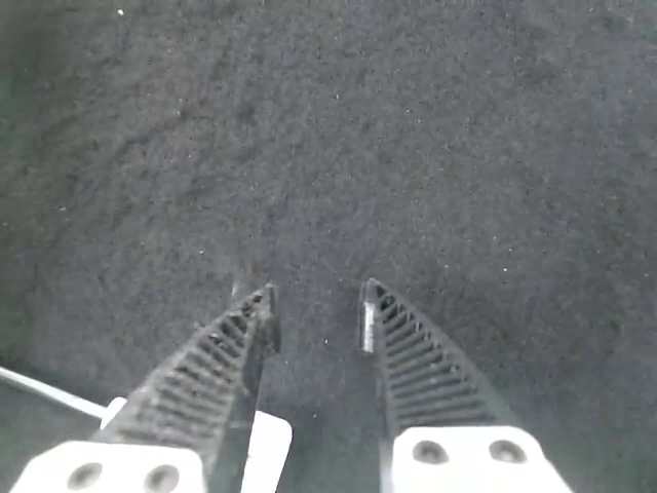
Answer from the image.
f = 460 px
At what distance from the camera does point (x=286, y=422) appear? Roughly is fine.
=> 15 centimeters
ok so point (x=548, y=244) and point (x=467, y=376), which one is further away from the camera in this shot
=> point (x=548, y=244)
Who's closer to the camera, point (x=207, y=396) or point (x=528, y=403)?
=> point (x=207, y=396)
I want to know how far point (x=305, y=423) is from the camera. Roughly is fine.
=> 16 centimeters
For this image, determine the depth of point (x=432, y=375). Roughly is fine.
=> 10 centimeters
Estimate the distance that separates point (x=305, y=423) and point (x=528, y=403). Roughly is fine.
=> 8 centimeters
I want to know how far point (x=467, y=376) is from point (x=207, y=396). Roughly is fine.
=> 5 centimeters
